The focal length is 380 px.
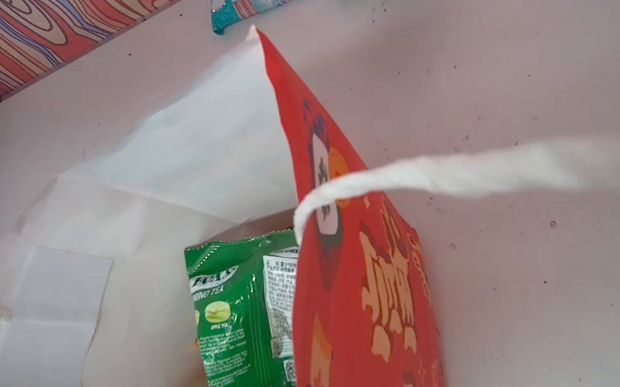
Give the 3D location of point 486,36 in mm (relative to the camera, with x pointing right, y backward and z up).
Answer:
(174, -389, 145)

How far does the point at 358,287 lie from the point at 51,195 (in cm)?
14.6

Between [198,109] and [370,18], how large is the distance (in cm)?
37.2

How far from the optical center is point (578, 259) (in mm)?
302

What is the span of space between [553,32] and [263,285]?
347mm

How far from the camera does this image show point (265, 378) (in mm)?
218

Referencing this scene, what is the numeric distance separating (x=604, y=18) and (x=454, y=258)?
239 mm

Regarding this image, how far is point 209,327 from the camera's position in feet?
0.735

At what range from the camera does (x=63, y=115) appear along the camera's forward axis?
67.0cm

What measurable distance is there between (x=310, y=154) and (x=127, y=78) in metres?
0.604

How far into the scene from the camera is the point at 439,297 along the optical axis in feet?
1.088

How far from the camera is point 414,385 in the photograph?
158 mm

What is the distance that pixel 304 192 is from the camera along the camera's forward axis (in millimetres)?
111

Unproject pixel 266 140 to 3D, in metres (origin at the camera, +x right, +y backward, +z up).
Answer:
(-0.018, -0.156, 0.020)

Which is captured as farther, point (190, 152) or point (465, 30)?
point (465, 30)

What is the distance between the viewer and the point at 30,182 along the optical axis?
0.649 m

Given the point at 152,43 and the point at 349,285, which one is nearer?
the point at 349,285

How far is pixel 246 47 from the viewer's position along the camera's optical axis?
0.128m

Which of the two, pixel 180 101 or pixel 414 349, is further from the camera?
pixel 414 349

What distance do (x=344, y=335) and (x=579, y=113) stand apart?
33.0 cm

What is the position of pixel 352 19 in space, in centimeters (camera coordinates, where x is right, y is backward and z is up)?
(4.9, -46.4, 19.5)

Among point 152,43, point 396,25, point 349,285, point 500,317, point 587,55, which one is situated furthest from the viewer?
point 152,43

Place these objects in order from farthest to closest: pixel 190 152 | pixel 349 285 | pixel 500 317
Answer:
pixel 500 317
pixel 190 152
pixel 349 285
